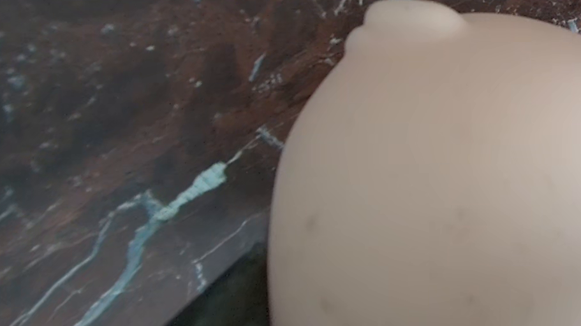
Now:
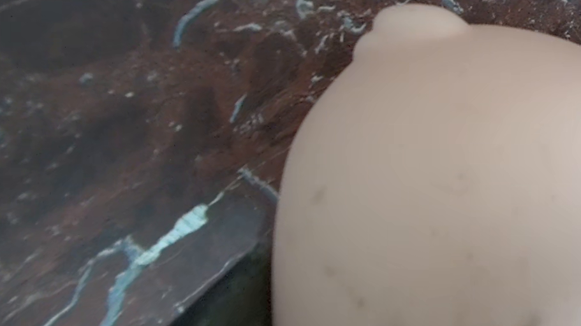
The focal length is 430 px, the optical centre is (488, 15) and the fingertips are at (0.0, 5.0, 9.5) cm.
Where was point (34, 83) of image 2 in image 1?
[57, 32]
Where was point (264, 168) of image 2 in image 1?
[282, 129]
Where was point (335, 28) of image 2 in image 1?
out of view
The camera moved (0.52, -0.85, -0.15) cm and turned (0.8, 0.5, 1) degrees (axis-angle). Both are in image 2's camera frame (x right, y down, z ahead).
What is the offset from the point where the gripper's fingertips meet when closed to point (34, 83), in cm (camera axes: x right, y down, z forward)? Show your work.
Same point in image 1: (57, 32)
Lens distortion: small, but non-square pixels can throw off triangulation
Estimated depth ~ 10.6 cm
Right of the camera = (x - centre x) * depth / focal length = (34 - 488) * 10.6 / 430 = -11.2 cm
Down from the camera = (y - centre y) * depth / focal length = (83 - 15) * 10.6 / 430 = 1.7 cm
From the fingertips = (right, down, depth) - fingertips = (-11.2, 1.7, 10.6) - (0.0, 5.0, 9.5) = (-11.2, -3.3, 1.1) cm
Between the fingers? no
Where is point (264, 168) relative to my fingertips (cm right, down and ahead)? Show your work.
Same point in image 1: (282, 129)
Lens distortion: small
With the camera's turn undone = (282, 129) rotated by (-0.8, -0.5, -1) degrees = (279, 140)
Shift in y = 140 - 168 = -28 px
Pixels from centre = 140 - 15 = 125 px
Depth = (focal length * move down - pixels from centre * move ahead) / shift = (430 * (-0.85) - 125 * (-0.15)) / (-28) = (-365.5 - (-18.75)) / (-28) = -346.75 / (-28) = 12.4 cm
Right of the camera ~ -6.5 cm
Down from the camera ~ 4.1 cm
From the fingertips = (right, down, depth) - fingertips = (-6.5, 4.1, 12.4) - (0.0, 5.0, 9.5) = (-6.5, -0.9, 2.9) cm
Between the fingers? no
